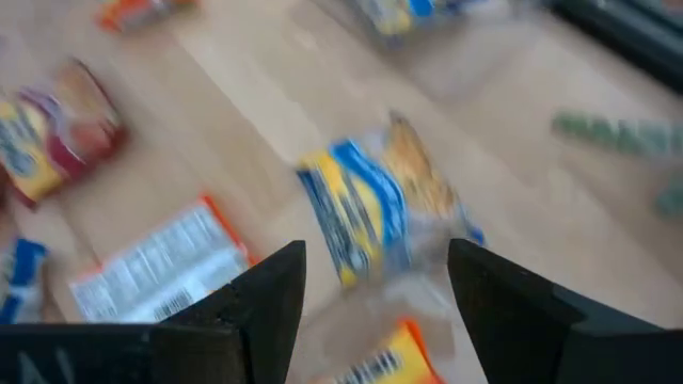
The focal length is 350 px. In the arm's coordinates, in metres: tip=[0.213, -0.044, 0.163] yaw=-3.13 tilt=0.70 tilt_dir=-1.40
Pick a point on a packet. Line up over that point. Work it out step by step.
Packet: pixel (390, 211)
Where the gripper would land: (386, 286)
Offset right in the image: about 0.006 m
Offset up in the image: about 0.053 m
Image right, in the arm's axes = (cos(yaw), sin(yaw)) = (cos(-3.13), sin(-3.13)) = (-1.000, -0.012)
Image up, in the arm's axes = (-sin(yaw), cos(yaw)) = (0.012, -1.000)
Move = offset right * image right + offset up * image up = 0.006 * (-1.000, -0.012) + 0.053 * (0.012, -1.000) = (-0.005, -0.053) m
Goal = tip + move = (0.213, -0.044) + (-0.005, -0.053) = (0.208, -0.097) m
Length of the move = sqrt((-0.005)^2 + (-0.053)^2) = 0.053 m
Already lined up (within 0.02 m)? 0.053 >= 0.02, so no
